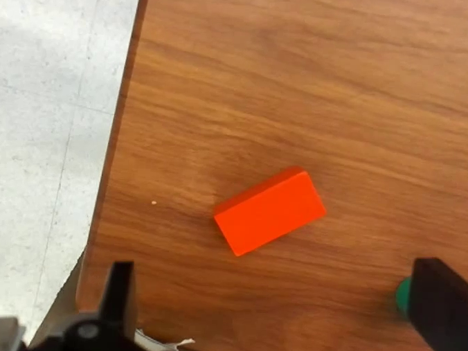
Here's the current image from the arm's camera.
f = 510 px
### Would a 8 cm slot accommodate the orange block at pixel (277, 207) widthwise?
Yes

### Figure out the length of the orange block at pixel (277, 207). Measure in cm. Number only.
6.0

### How far away does the orange block at pixel (277, 207) sit from the point where this was shot (cm)? Number only.
30.4

